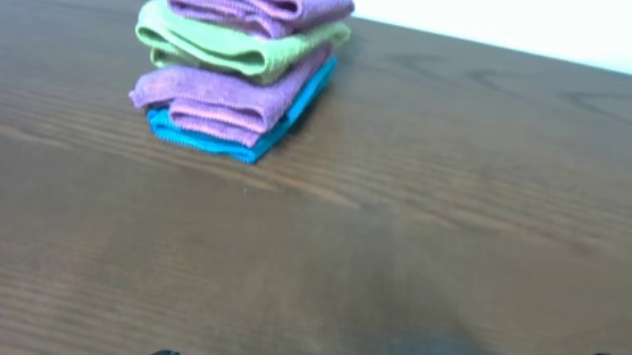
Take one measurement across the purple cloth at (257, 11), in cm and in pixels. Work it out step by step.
Actual size ≈ 14.2 cm
Edge pixels: (172, 7), (346, 16)
Apparent size = √((346 - 172)² + (16 - 7)²) = 174 px
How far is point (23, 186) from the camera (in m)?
0.290
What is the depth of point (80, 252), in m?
0.260
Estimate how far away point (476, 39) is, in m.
0.583
